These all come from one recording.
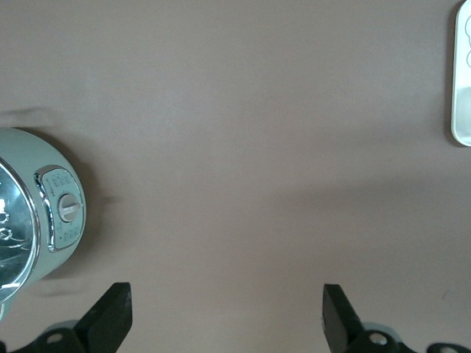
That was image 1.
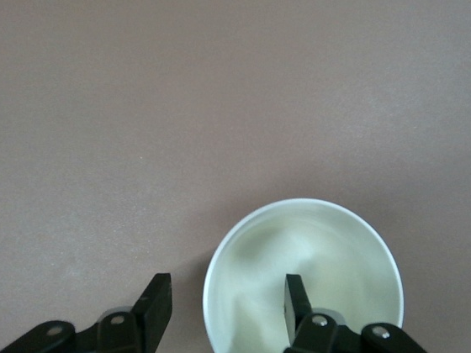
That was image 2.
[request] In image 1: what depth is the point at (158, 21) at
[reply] The depth at the point at (158, 21) is 0.502 meters.
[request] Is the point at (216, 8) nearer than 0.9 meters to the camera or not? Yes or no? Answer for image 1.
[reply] yes
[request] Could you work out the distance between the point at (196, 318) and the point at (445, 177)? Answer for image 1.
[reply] The straight-line distance between the point at (196, 318) and the point at (445, 177) is 0.483 meters.
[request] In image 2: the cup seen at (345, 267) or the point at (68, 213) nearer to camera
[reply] Of the cup seen at (345, 267) and the point at (68, 213), the camera is closer to the cup seen at (345, 267).
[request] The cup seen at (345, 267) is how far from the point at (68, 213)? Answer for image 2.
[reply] From the point at (68, 213) to the cup seen at (345, 267) it is 0.170 meters.
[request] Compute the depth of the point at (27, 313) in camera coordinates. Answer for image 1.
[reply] The distance between the lens and the point at (27, 313) is 0.597 meters.
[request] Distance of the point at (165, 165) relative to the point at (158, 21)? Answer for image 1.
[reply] The real-world distance between the point at (158, 21) and the point at (165, 165) is approximately 0.222 meters.
